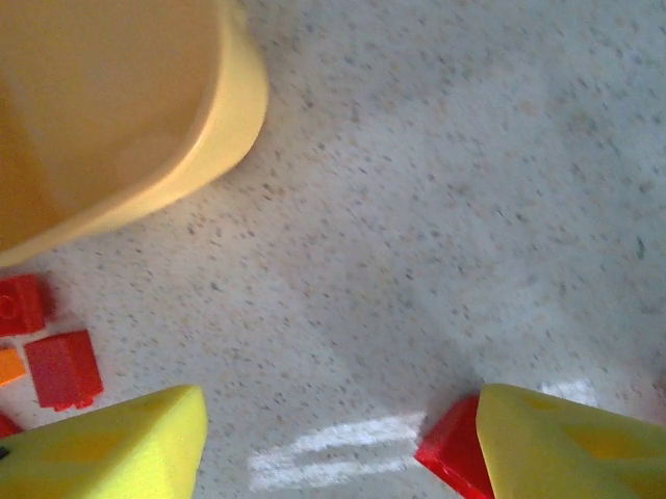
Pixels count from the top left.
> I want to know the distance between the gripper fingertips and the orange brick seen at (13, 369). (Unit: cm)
Approx. 24.6 centimeters
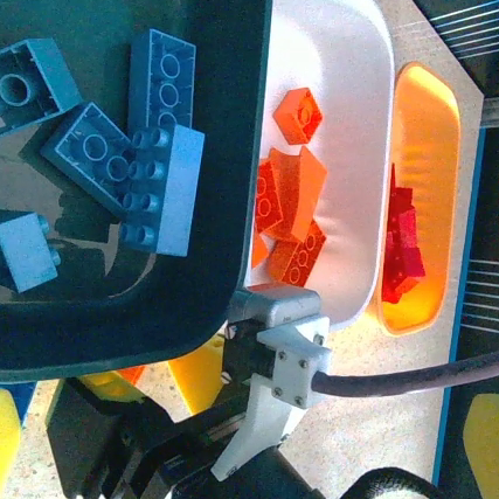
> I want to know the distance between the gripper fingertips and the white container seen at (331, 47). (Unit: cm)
Approx. 34.9 centimeters
